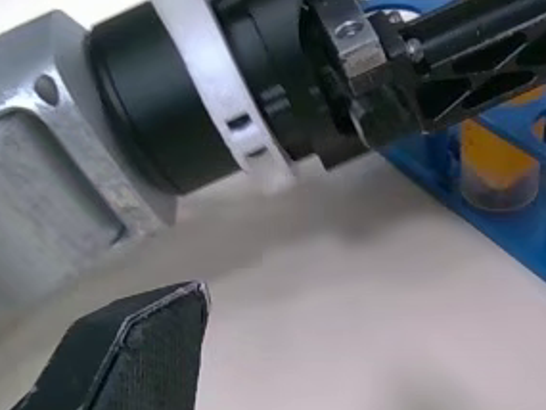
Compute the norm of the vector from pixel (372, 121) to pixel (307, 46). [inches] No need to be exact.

My estimate is 1 in.

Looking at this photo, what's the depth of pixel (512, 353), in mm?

Roughly 196 mm.

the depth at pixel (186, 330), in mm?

It's roughly 97 mm from the lens.

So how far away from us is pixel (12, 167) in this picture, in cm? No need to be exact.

The depth is 18 cm.

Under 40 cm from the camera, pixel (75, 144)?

yes

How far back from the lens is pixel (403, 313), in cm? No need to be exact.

22 cm.

